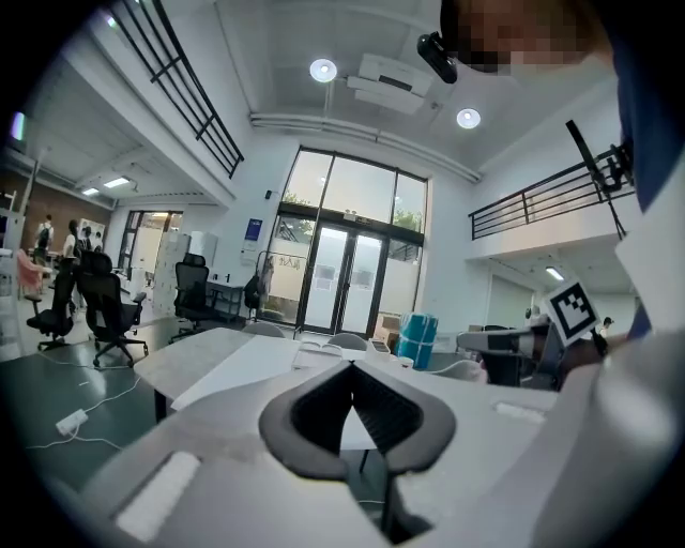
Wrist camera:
What's the range from the camera to the point at column 370, row 152 (m)?
=> 3.21 m
Compute the depth of the point at column 335, row 300 in camera coordinates. I need it in m.
=> 3.31 m
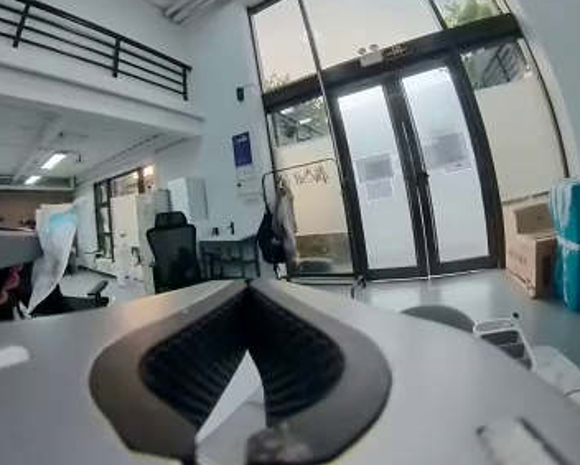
What's the range from the camera to the point at column 135, row 149 (m)?
=> 3.74 m
Compute the depth of the point at column 58, row 152 in camera coordinates. I need it in m.
=> 2.57 m
